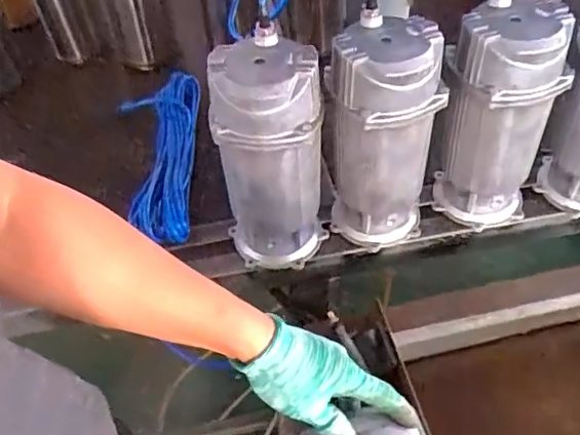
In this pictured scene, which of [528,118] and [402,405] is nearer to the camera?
[402,405]

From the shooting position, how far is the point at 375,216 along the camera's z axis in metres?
0.81

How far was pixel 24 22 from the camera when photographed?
114.4cm

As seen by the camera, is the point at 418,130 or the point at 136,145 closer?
the point at 418,130

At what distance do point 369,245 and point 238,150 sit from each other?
265 millimetres

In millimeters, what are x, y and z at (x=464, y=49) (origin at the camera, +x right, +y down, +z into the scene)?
(208, -200, 696)

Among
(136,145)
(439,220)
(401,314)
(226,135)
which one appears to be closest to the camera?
(226,135)

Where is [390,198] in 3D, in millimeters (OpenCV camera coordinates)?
(131, -25, 761)

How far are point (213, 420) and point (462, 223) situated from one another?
2.507 ft

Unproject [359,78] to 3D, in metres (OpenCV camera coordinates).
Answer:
(0.079, -0.157, 0.661)

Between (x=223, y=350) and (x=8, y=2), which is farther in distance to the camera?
(x=8, y=2)

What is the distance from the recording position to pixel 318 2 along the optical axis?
116.0 centimetres

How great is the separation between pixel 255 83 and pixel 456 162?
1.047ft

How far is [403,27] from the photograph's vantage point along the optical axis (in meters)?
0.69

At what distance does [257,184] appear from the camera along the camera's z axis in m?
0.74

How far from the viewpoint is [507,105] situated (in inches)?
27.12

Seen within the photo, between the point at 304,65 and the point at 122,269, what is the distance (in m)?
0.31

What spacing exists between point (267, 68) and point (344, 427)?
38.2 cm

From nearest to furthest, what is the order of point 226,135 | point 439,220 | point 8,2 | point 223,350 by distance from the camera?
point 223,350
point 226,135
point 439,220
point 8,2

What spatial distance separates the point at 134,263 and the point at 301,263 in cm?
37.2

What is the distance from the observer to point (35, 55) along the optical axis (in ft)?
3.99

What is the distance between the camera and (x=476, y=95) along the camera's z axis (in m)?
0.69

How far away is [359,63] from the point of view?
65.3 cm
